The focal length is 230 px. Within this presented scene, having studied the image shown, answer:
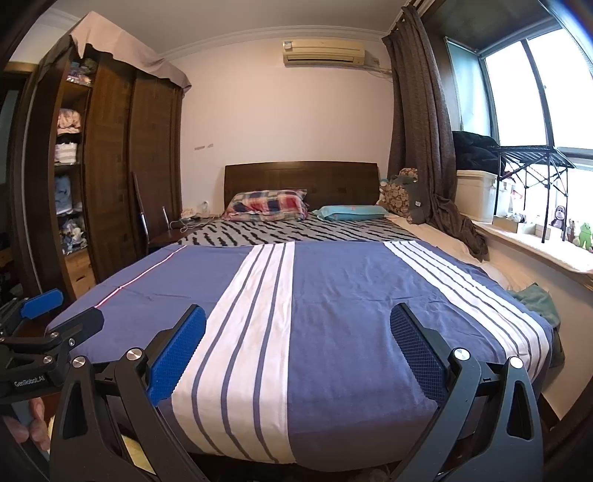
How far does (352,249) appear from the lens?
1.017m

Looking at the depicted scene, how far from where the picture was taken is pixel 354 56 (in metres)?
1.632

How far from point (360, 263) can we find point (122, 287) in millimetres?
886

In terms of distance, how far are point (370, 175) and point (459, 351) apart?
7.245ft

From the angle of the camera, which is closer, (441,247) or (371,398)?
(371,398)

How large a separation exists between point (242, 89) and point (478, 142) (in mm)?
2191

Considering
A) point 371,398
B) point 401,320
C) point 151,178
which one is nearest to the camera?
point 401,320

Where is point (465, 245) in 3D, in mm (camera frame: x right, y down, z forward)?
(962, 10, 1035)

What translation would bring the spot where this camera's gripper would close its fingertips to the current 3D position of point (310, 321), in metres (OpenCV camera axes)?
(0.031, 0.136, 0.360)

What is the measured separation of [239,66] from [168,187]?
4.952 ft

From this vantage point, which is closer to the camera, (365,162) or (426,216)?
(426,216)

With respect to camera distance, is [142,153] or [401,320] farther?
[142,153]

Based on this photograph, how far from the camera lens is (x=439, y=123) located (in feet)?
3.863

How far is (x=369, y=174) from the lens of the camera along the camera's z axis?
2051 mm

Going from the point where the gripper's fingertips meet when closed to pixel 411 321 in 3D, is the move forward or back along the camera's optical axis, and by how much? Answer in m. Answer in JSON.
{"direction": "back", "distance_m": 0.041}

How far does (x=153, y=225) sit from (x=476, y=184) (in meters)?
2.429

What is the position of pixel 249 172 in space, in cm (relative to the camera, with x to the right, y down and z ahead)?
(-44.7, -68.2, 209.2)

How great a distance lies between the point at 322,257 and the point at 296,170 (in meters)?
1.375

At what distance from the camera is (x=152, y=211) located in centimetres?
168.1

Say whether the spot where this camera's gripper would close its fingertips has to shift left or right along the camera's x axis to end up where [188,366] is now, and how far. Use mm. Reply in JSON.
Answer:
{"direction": "left", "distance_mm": 195}

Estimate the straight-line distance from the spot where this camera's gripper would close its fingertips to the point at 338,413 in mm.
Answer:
270

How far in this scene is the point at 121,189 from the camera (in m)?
1.356

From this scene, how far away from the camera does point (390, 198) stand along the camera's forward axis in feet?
6.094

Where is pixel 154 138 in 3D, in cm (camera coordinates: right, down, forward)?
(-132.0, -98.4, 166.6)

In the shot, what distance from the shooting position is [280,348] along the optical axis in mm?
399

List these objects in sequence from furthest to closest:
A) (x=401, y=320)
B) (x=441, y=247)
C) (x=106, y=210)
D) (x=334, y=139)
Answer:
1. (x=334, y=139)
2. (x=106, y=210)
3. (x=441, y=247)
4. (x=401, y=320)

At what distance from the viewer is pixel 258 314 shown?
52.5 cm
